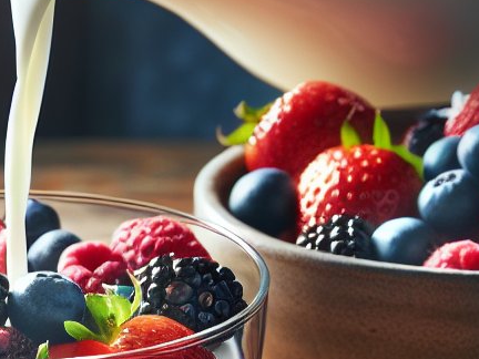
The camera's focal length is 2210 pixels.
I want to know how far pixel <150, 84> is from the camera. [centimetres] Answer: 139.6 cm from the camera.
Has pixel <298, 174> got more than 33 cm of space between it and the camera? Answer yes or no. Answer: Yes.
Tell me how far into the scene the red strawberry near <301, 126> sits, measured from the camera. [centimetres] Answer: Maybe 63.9 cm.
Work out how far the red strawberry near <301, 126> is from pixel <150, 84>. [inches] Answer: 30.0 in or so.
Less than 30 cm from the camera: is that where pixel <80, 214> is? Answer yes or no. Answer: No.
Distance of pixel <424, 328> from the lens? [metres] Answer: The depth is 0.571 m.
